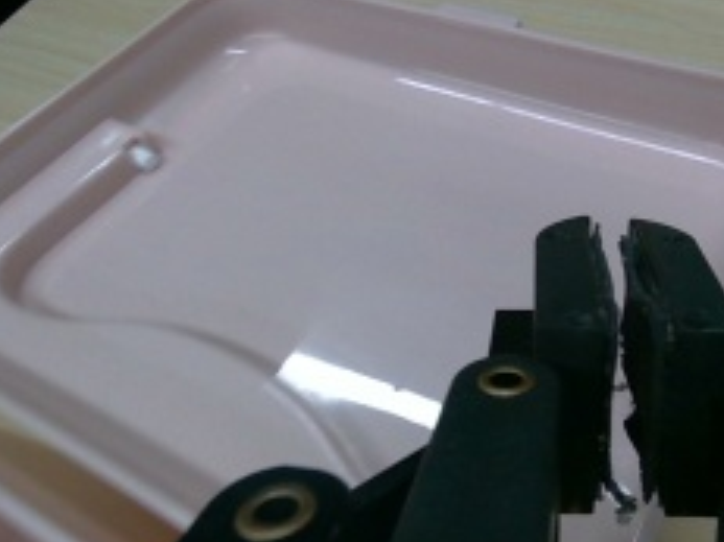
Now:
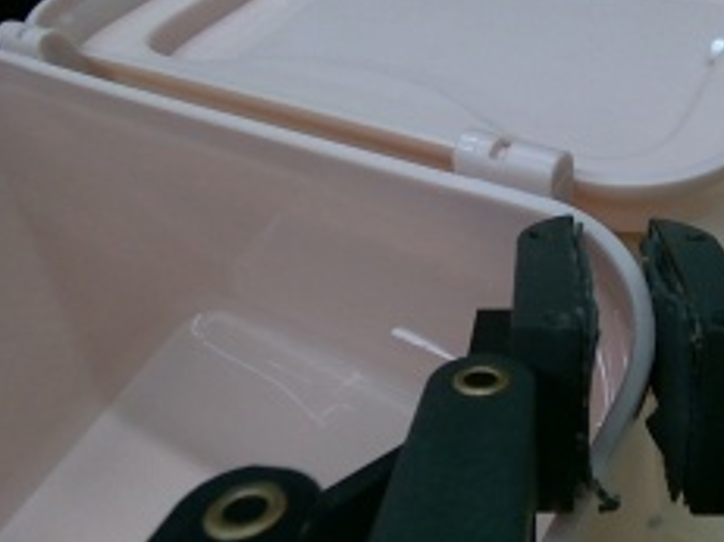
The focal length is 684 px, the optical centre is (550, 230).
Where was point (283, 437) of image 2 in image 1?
out of view
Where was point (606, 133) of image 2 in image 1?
hidden
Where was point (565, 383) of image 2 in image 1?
on the gripper
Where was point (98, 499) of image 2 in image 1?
out of view
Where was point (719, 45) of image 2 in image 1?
hidden
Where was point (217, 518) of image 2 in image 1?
on the gripper
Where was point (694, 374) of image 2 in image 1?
on the gripper
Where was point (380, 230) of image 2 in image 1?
hidden
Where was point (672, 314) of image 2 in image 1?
on the gripper
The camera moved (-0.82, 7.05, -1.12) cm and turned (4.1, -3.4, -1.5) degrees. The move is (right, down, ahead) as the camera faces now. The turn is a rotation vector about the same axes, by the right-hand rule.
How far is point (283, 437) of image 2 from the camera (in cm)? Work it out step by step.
Match in image 1: out of view, so can't triangulate
Depth by eye ≈ 23.2 cm
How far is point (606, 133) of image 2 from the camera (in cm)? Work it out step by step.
Match in image 1: hidden, so can't triangulate
Depth by eye ≈ 16.9 cm
